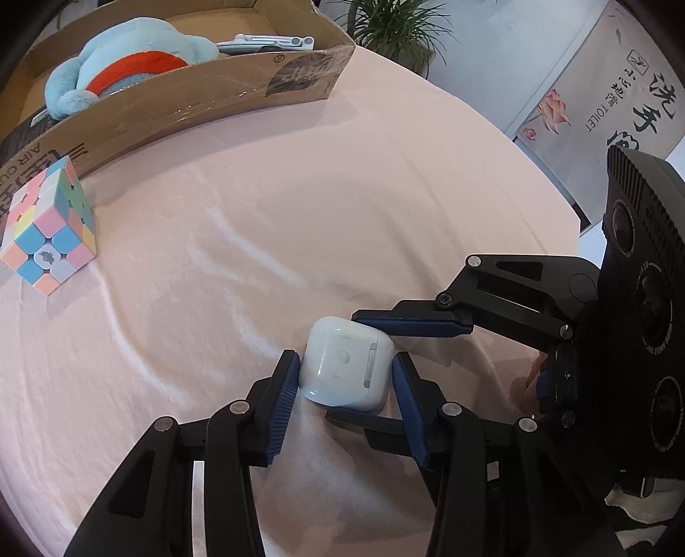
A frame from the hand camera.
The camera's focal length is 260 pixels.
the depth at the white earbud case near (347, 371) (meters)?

~0.108 meters.

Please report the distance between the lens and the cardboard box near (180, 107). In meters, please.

~0.141 meters.

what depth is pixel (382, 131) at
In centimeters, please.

~24.2 centimeters.

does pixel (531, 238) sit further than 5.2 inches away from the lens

Yep.

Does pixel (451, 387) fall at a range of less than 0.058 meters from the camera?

Nope.

